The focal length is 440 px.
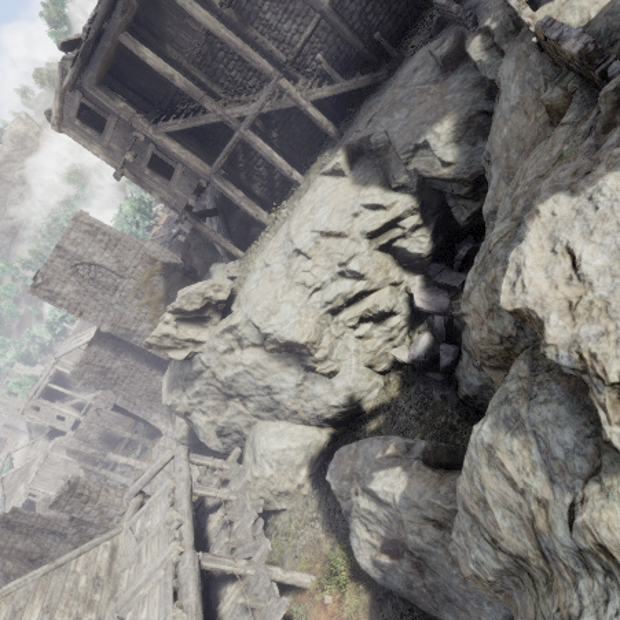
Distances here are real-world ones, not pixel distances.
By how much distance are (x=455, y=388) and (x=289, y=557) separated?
8983mm

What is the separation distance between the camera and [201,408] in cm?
2029

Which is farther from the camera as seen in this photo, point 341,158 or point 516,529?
point 341,158

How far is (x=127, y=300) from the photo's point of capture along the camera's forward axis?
1224 inches

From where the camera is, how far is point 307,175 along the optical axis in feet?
61.0

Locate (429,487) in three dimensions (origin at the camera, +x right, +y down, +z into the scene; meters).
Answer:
(2.39, 3.52, 8.34)

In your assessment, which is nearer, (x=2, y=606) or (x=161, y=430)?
(x=2, y=606)

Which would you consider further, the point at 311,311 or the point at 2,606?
the point at 311,311

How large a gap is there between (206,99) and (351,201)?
22.3 ft

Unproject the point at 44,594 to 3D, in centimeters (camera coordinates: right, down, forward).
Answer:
(-708, 770, 1225)

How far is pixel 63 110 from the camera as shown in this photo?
59.6 ft

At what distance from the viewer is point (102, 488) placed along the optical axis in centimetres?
2228

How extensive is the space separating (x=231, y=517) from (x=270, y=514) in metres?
2.61

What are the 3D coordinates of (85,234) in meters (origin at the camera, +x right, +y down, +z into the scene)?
(-13.90, -4.65, 29.62)

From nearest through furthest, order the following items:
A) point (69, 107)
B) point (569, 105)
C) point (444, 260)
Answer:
point (569, 105) < point (444, 260) < point (69, 107)

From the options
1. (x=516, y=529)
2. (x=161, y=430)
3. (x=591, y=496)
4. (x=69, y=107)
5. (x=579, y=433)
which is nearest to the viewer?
(x=591, y=496)

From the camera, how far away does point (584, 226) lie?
356 centimetres

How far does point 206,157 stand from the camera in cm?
1952

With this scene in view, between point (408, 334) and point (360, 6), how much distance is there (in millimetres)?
12429

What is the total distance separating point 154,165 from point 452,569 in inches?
782

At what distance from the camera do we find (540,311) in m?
3.42

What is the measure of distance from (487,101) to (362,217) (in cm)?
520

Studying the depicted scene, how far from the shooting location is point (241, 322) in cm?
1679
